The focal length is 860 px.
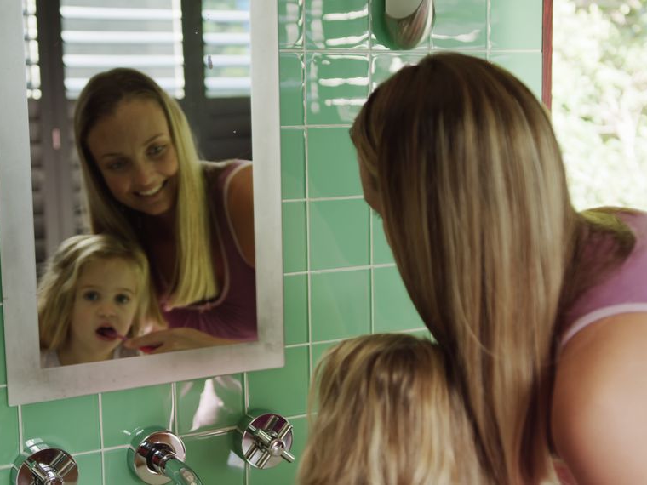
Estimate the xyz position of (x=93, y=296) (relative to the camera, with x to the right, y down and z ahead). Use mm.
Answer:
(-340, 80, 1272)

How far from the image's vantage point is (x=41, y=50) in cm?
119

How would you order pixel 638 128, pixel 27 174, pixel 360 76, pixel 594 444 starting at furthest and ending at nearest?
pixel 638 128 → pixel 360 76 → pixel 27 174 → pixel 594 444

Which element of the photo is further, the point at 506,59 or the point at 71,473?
the point at 506,59

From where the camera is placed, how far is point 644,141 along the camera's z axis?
2.47 m

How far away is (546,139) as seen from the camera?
2.76 ft

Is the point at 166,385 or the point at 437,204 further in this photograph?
the point at 166,385

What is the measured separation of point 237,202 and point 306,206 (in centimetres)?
13

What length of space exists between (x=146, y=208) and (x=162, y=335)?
0.20m

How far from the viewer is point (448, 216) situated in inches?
32.4

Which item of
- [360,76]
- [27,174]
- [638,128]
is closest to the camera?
[27,174]

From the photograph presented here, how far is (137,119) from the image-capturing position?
49.6 inches

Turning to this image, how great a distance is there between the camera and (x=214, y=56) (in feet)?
4.25

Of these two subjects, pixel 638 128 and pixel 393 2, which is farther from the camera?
pixel 638 128

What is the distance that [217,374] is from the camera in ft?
4.49

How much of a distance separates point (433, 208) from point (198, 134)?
570 mm

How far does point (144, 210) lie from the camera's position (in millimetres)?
1280

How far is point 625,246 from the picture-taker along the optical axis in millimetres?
834

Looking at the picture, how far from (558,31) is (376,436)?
52.4 inches

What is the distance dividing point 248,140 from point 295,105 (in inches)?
4.2

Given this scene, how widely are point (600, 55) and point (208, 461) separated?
5.46 ft

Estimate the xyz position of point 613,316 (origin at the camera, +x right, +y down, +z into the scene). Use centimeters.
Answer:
(26, 7, 76)

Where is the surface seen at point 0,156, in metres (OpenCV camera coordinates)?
(-0.44, -0.12, 1.18)
